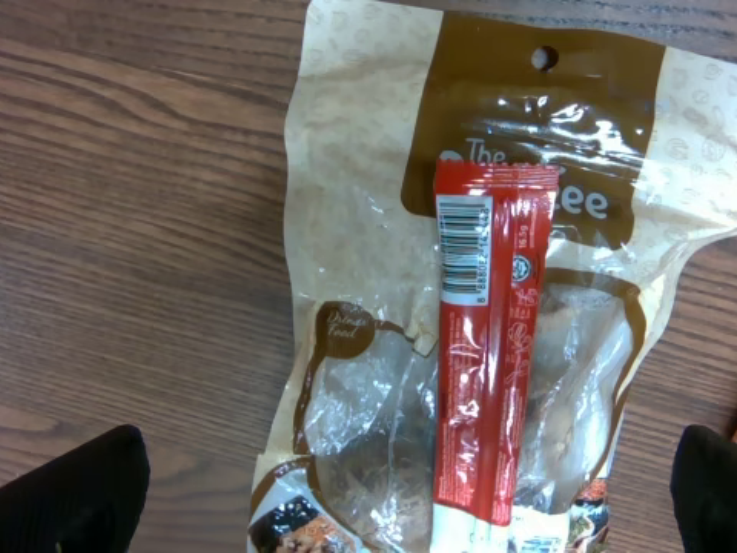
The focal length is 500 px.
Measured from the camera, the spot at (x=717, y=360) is 17.8 centimetres away.
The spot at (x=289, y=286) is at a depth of 19.7 centimetres.
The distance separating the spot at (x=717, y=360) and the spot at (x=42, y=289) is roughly 27.2 centimetres.
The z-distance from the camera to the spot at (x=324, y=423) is 18.9 centimetres.
